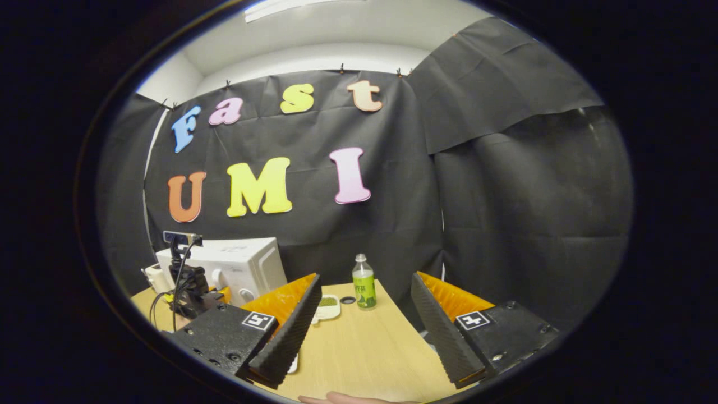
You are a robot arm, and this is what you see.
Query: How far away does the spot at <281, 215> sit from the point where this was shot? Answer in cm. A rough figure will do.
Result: roughly 77 cm
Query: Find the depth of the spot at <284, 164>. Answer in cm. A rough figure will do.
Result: roughly 80 cm
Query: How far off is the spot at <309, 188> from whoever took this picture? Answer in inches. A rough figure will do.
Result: roughly 32 in
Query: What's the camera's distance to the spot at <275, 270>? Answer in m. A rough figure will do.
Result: roughly 0.55 m
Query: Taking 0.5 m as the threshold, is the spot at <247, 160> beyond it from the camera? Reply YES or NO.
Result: YES
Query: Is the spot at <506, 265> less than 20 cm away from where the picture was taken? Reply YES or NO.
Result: NO
